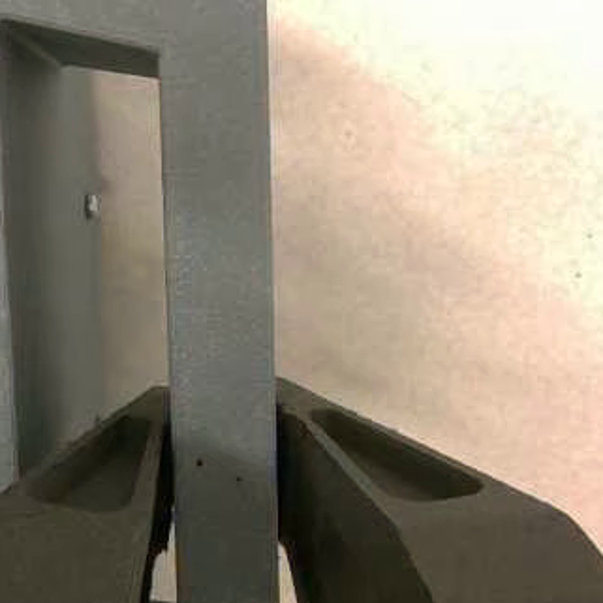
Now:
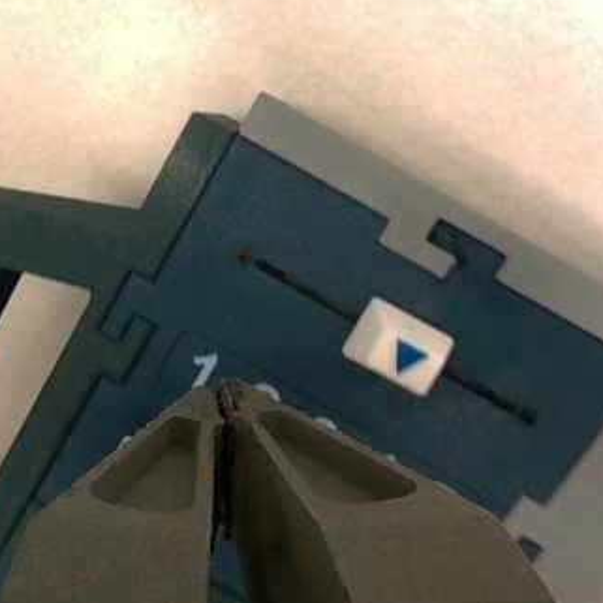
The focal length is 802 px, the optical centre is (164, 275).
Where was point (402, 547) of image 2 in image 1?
on the gripper
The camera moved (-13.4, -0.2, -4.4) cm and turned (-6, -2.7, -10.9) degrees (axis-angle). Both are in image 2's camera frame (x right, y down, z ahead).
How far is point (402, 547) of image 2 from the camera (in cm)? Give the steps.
Match in image 1: it moves with the camera, so can't triangulate
Depth ≈ 7.7 cm
